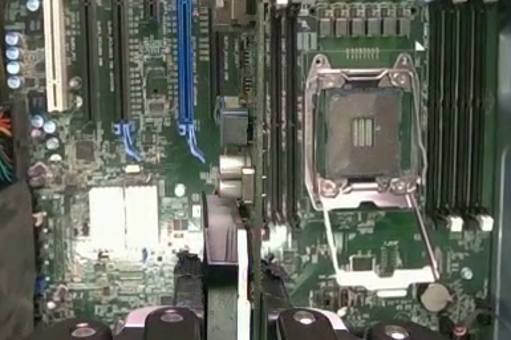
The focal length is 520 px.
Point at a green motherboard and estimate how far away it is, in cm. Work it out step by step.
Location: (120, 178)
Edges: (29, 102), (491, 102)
Size in pixels = 491 - 29 = 462 px
Real size: about 30.2 cm
Distance = focal length * real size / size in pixels = 520 * 30.2 / 462 = 34.0 cm
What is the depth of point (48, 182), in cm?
34.2
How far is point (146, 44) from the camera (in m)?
0.34
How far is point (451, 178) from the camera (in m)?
0.35
